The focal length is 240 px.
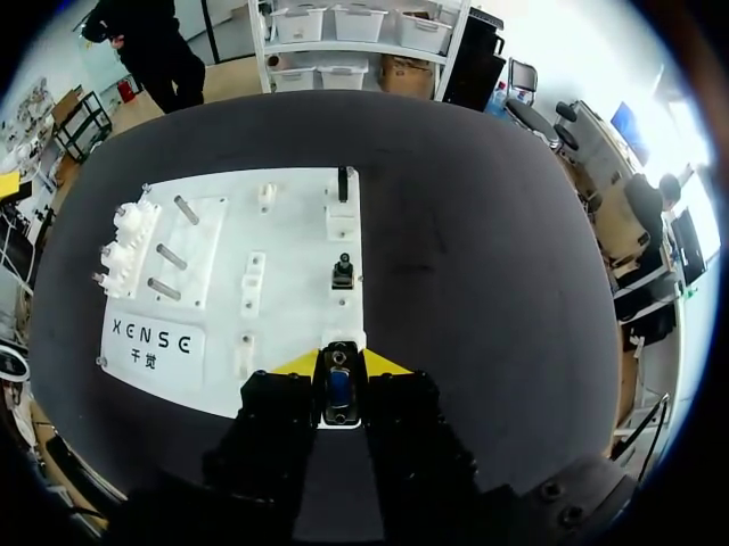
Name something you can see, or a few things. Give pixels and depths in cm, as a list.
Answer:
- USB connector (340, 383): 9.5 cm

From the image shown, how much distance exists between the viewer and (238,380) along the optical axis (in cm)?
16.5

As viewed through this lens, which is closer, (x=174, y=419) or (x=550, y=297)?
(x=174, y=419)

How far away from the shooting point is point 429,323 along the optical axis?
20.2 cm

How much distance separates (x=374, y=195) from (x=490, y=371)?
0.217 m

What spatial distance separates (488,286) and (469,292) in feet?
0.083

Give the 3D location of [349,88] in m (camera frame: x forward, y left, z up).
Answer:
(1.146, 0.013, 1.054)

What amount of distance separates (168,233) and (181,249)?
0.039 m

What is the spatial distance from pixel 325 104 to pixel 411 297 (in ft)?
1.055

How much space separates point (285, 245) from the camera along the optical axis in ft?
0.699

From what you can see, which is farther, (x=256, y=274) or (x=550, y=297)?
(x=550, y=297)

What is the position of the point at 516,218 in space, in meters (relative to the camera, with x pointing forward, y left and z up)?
(0.258, -0.216, 0.062)

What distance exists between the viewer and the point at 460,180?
272 millimetres

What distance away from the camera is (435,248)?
23.1cm

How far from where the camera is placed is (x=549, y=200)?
284 millimetres

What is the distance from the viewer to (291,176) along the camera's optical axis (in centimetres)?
24.5

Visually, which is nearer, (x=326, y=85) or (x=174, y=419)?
(x=174, y=419)

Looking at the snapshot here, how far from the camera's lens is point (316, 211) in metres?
0.228
